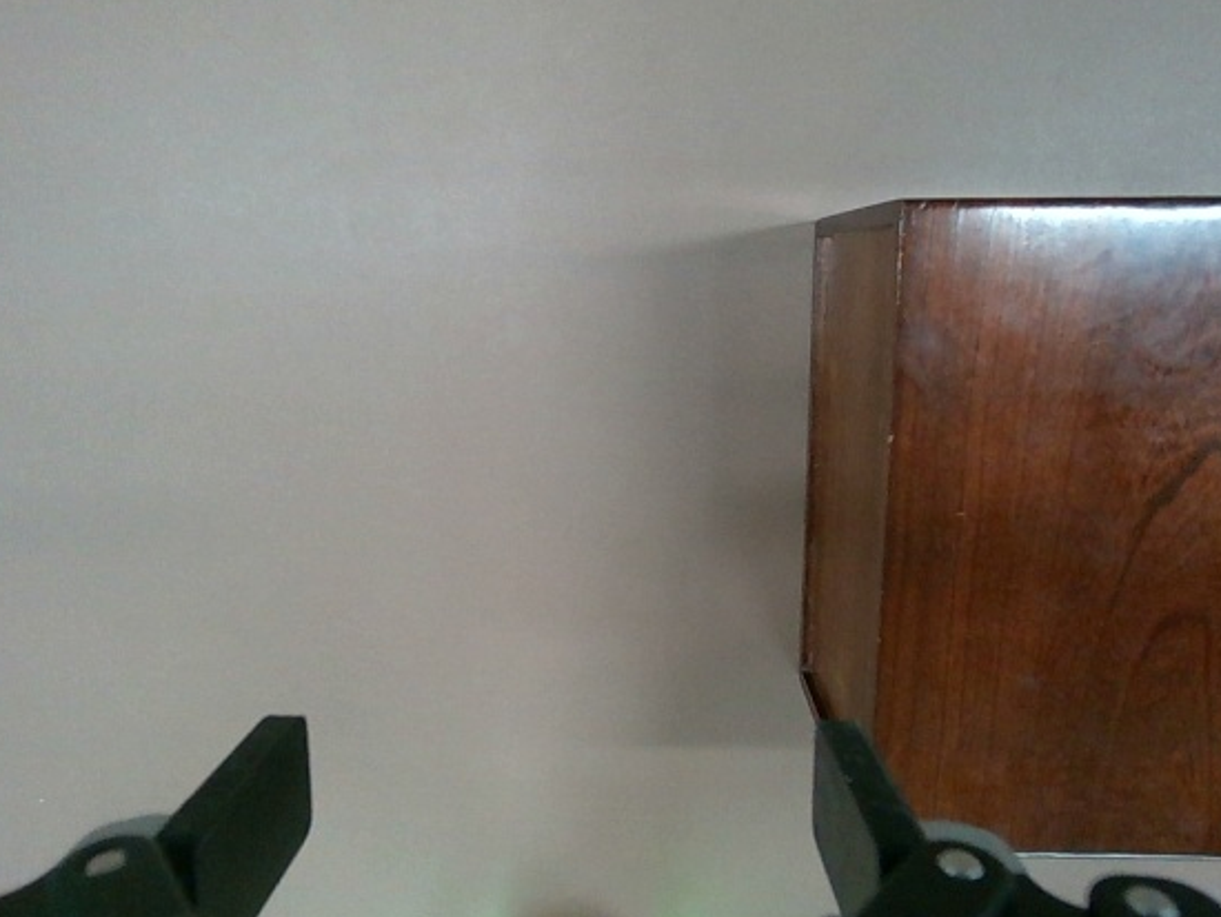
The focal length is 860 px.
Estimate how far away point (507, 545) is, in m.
0.66
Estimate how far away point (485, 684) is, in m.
0.68
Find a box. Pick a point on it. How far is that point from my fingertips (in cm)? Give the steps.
Where the fingertips would meet: at (561, 765), depth: about 16.4 cm
Box: at (1095, 529), depth: about 42.3 cm
Ahead = object depth - fingertip depth = 42.3 - 16.4 = 25.9 cm
Right of the fingertips: about 24.8 cm
Down from the fingertips: about -1.8 cm
Total distance = sqrt(ahead^2 + right^2 + down^2) = sqrt(25.9^2 + 24.8^2 + (-1.8)^2) = 35.9 cm
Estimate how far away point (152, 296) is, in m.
0.63
